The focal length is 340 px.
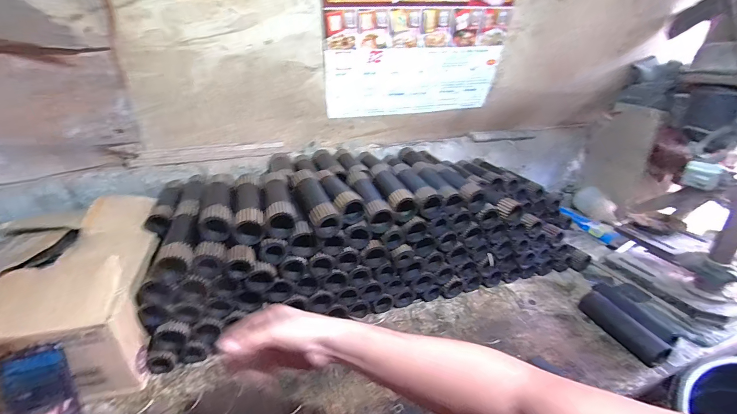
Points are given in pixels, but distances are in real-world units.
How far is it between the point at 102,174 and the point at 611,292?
1268 millimetres

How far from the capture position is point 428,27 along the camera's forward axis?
2.762ft

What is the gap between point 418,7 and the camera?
2.653 ft

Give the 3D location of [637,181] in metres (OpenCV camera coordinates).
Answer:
(0.927, -0.086, 1.183)

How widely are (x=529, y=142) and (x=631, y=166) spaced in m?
0.364

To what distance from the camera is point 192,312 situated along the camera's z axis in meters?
0.628

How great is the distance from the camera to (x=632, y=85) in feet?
3.516

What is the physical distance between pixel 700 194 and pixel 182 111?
1396 millimetres

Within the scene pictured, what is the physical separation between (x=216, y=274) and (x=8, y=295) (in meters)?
0.292

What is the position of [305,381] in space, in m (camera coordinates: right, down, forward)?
(-0.117, 0.325, 0.636)

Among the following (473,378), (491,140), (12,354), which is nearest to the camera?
(473,378)

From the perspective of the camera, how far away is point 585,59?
1.059 metres

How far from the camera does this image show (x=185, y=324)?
0.630 m

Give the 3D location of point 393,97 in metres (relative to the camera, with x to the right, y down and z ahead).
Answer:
(0.070, -0.300, 0.954)

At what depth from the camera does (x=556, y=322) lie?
785 millimetres

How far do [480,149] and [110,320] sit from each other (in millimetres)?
1050

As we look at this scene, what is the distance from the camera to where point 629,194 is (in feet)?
4.106

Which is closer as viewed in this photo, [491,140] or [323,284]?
[323,284]

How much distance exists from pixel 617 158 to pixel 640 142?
145mm

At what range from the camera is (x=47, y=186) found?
0.755 metres

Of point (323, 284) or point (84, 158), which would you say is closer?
point (323, 284)

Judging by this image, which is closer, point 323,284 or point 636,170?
point 323,284

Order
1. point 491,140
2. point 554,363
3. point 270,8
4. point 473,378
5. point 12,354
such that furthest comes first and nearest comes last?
point 491,140
point 270,8
point 554,363
point 12,354
point 473,378
